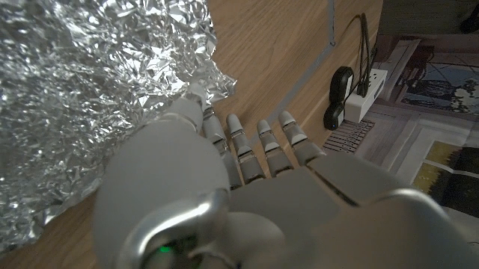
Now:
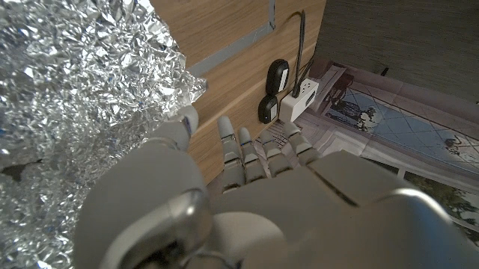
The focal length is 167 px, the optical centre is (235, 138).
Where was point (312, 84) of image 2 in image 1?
[379, 74]
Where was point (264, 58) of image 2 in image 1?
[327, 74]
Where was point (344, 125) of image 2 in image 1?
[431, 110]
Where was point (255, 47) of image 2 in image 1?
[318, 69]
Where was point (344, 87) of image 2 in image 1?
[423, 64]
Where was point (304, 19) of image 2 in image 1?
[364, 19]
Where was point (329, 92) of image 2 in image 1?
[402, 74]
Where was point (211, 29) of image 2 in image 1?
[284, 77]
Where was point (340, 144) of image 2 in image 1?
[431, 135]
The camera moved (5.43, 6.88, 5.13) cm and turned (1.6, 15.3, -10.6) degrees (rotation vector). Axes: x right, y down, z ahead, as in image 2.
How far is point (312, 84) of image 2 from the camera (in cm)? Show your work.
Match in image 1: (379, 74)
Lens distortion: small
Corrected for the turn = (379, 74) rotated by (-1.6, -15.3, 10.6) degrees = (321, 108)
Shift in y = 108 - 84 = 24 px
Pixels from centre = 108 - 138 = -30 px
Depth = (focal length · move down - pixels from centre · move ahead) / shift = (167 · 6.88 - (-30) · 5.13) / 24 = (1148.96 - (-153.9)) / 24 = 1302.86 / 24 = 54.3 cm
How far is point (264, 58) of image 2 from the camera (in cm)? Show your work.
Match in image 1: (327, 74)
Lens distortion: small, but non-square pixels can throw off triangulation
Depth ≈ 35.7 cm
